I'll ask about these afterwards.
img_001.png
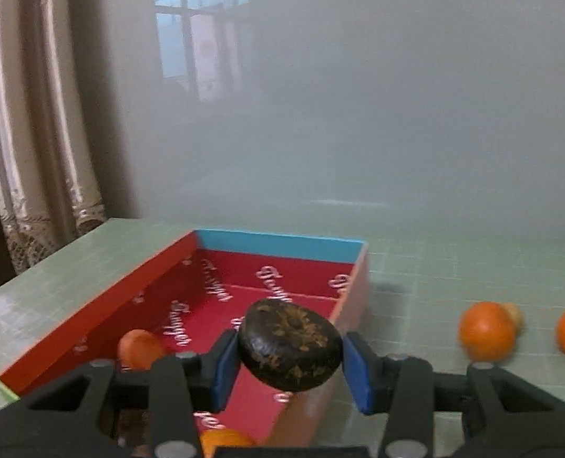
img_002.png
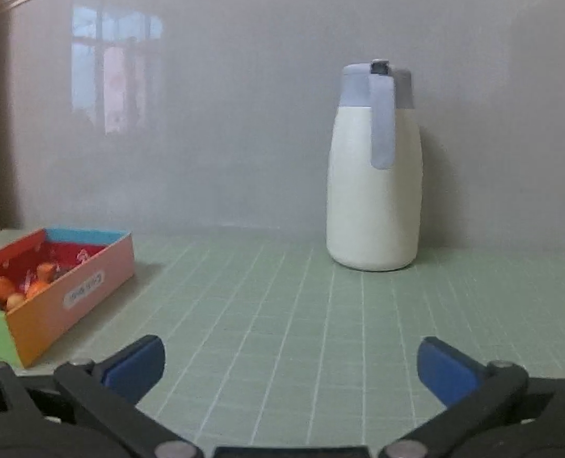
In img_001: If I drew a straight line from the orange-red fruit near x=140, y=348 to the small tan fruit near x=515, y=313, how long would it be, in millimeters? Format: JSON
{"value_mm": 268}

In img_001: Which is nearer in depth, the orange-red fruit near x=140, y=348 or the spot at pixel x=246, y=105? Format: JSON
{"value": "orange-red fruit near x=140, y=348"}

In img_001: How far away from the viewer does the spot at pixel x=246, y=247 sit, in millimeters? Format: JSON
{"value_mm": 349}

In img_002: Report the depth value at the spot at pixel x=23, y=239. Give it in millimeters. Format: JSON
{"value_mm": 461}

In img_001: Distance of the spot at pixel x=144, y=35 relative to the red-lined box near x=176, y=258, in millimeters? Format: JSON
{"value_mm": 408}

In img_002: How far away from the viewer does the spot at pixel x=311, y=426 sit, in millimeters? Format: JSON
{"value_mm": 242}

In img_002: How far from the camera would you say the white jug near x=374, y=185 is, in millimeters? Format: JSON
{"value_mm": 458}

